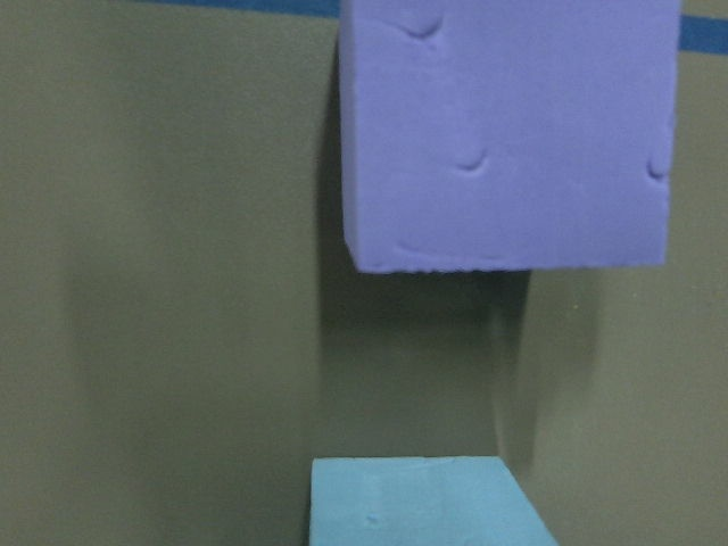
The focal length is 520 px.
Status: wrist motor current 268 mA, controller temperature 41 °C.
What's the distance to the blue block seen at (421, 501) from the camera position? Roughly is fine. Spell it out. fourteen centimetres
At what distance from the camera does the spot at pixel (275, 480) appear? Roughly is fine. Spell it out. seventeen centimetres
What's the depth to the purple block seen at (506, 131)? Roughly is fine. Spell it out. ten centimetres
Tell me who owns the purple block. Can't tell from the photo
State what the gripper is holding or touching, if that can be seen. Can't tell; no gripper fingers visible
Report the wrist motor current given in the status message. 268 mA
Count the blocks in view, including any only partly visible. Two
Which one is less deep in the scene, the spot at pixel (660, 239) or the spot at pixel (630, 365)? the spot at pixel (660, 239)
